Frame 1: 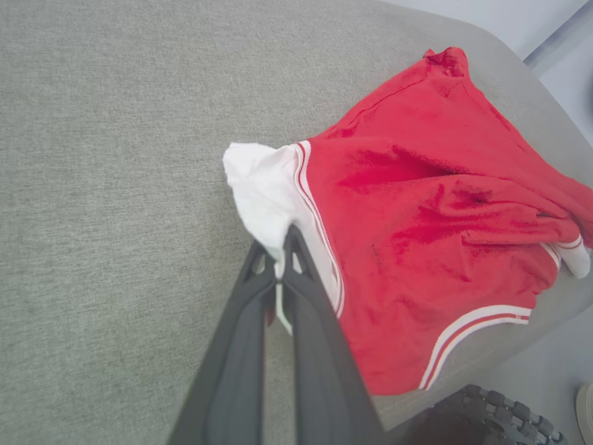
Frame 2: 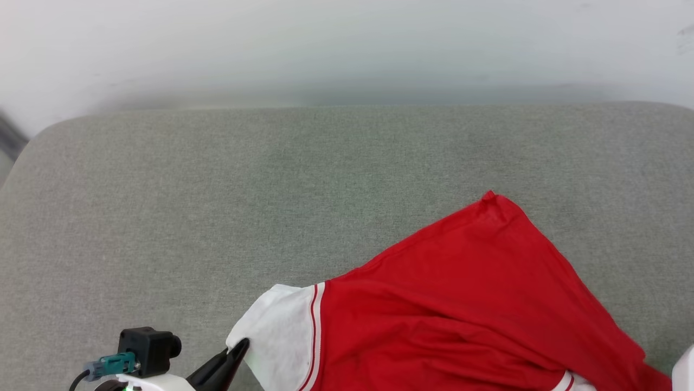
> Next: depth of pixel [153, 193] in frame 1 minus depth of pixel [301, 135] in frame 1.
roughly -6.1 cm
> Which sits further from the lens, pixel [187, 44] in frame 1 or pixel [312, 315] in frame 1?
pixel [187, 44] in frame 1
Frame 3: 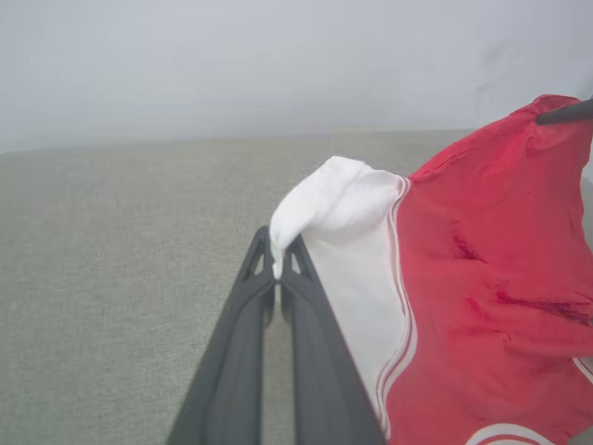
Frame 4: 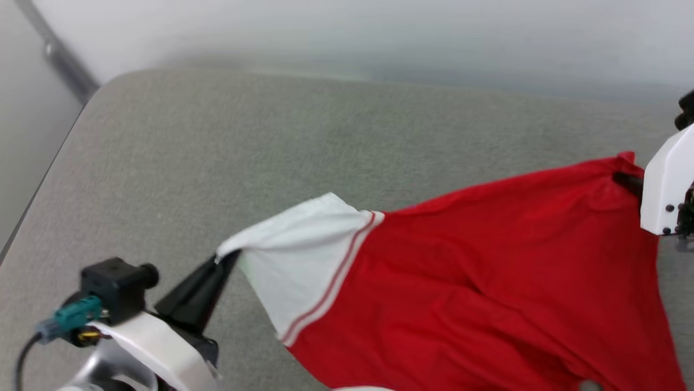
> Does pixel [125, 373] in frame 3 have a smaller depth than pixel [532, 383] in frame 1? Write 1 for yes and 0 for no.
1
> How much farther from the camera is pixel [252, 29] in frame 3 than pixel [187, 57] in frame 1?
29.3 cm
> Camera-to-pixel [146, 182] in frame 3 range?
roughly 37.3 cm
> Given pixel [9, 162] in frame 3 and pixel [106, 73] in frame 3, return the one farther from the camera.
pixel [106, 73] in frame 3
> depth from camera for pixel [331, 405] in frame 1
roughly 5.6 cm
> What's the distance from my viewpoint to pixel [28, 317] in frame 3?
roughly 24.2 cm
